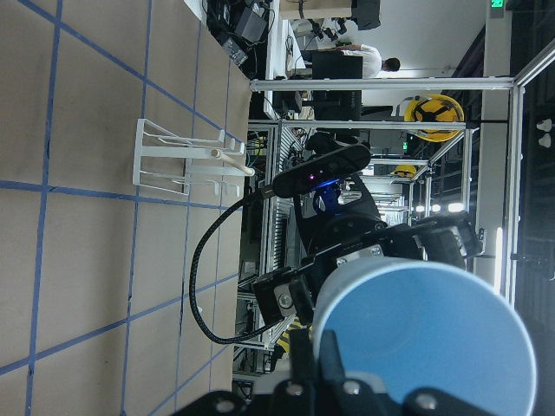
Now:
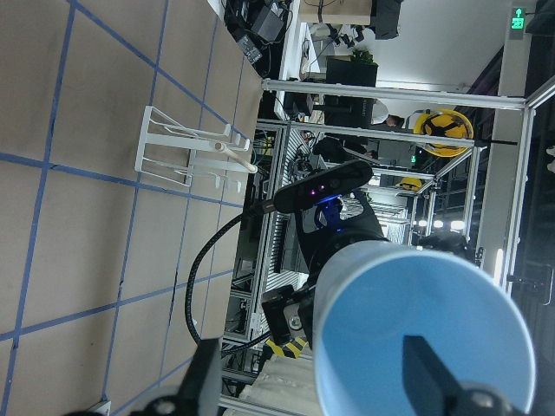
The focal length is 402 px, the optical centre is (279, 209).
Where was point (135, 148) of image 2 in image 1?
[131, 162]
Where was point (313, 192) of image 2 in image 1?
moved
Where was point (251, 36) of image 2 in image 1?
[235, 39]
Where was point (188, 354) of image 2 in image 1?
[202, 361]
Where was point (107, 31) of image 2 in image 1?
[93, 48]
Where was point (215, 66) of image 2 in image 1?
[202, 72]
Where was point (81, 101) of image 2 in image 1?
[74, 121]
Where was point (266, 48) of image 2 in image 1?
[251, 49]
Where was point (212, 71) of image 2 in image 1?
[199, 78]
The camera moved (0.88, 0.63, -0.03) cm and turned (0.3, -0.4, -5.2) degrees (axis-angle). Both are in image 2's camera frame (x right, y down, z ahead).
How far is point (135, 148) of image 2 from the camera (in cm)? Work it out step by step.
Same point in image 1: (131, 162)
Lens distortion: small
Corrected for the turn = (131, 162) rotated by (-0.3, 0.4, 5.2) degrees = (139, 151)
Parallax in x = 139 - 135 = 4 px, too small to triangulate
Depth by eye ≈ 77.9 cm
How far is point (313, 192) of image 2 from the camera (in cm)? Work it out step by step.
Same point in image 1: it moved, so can't triangulate
Depth by eye ≈ 33.6 cm
